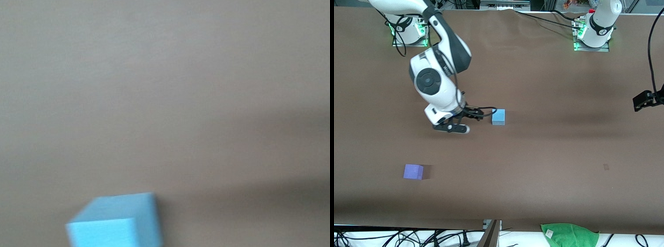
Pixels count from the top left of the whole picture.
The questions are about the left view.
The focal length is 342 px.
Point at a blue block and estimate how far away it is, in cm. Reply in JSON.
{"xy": [114, 236], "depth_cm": 29.0}
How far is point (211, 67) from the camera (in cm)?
31.3
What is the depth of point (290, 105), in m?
0.311
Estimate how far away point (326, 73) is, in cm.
30.0
